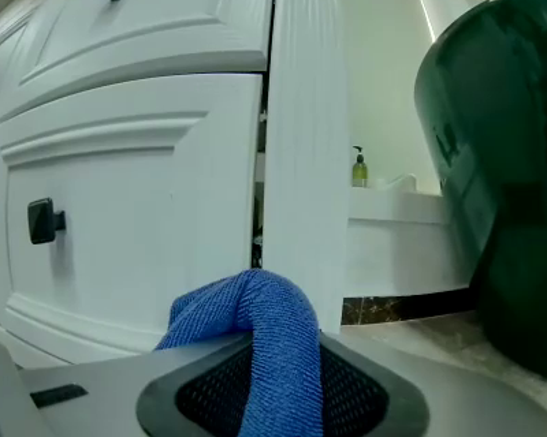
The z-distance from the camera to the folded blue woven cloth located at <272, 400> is 0.07 m.
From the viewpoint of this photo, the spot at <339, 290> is 0.11 m away.
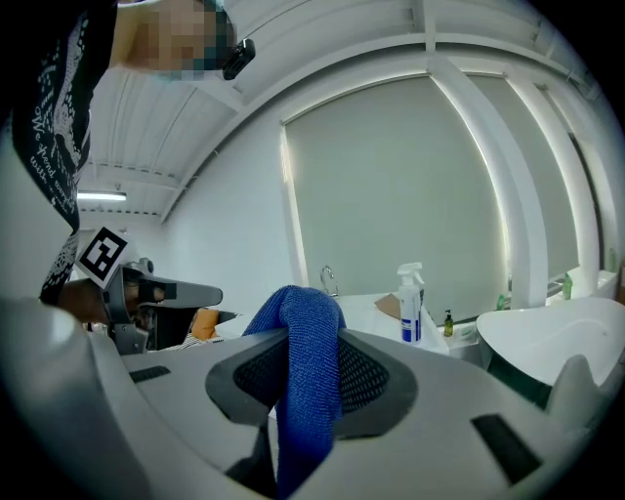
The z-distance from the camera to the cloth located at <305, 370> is 0.08 m.
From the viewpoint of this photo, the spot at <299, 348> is 0.08 m away.
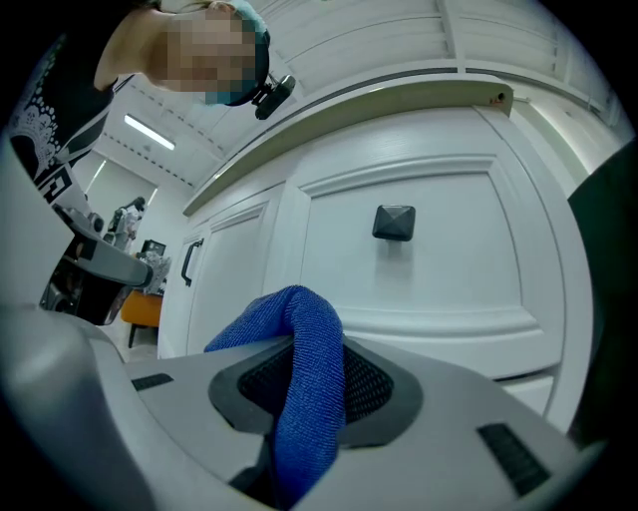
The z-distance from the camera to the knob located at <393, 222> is 0.11 m.
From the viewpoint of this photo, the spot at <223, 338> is 0.09 m away.
